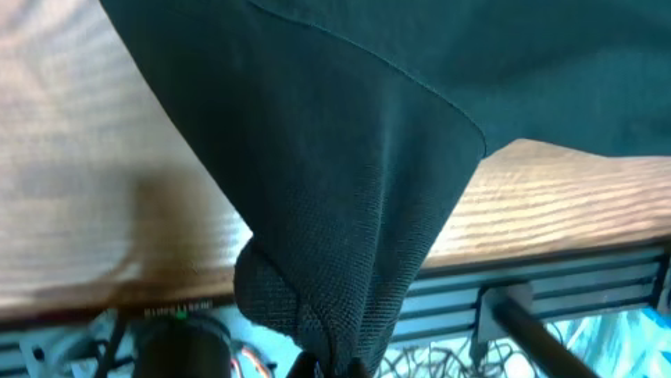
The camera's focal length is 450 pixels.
Operator: depth from camera for the spot at pixel <31, 299>
A rough figure will do.
Robot: It's 302 mm away.
Operator: From the camera's point of view, is the spot at pixel <520, 316> more than 800 mm away? Answer yes or no.
Robot: no
Operator: how far past the spot at pixel <52, 227> is the spot at pixel <495, 285>, depth-wise
A rough figure will do.
Robot: My estimate is 72 mm.
Operator: How far from the camera would you say the spot at pixel <628, 24> is? A rough figure will do.
Robot: It's 282 mm away.
